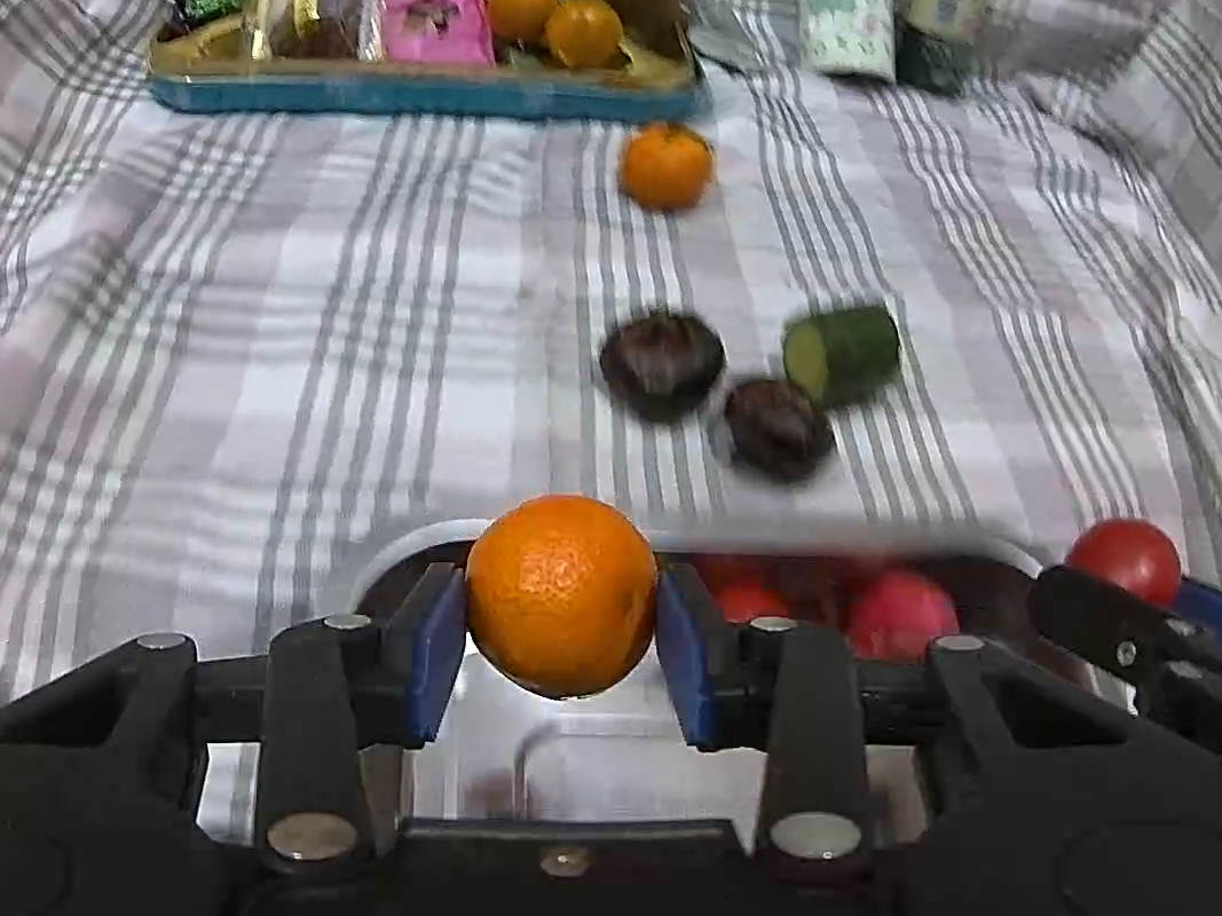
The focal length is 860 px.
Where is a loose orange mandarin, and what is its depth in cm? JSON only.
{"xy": [665, 166], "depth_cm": 38.6}
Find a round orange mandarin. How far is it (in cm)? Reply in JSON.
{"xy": [562, 595], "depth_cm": 14.2}
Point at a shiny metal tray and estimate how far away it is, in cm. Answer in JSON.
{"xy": [1007, 555], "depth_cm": 27.2}
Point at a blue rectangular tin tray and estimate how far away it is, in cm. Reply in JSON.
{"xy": [423, 94], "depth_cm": 42.0}
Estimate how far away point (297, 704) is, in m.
0.08
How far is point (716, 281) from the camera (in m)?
0.37
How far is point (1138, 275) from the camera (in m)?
0.41
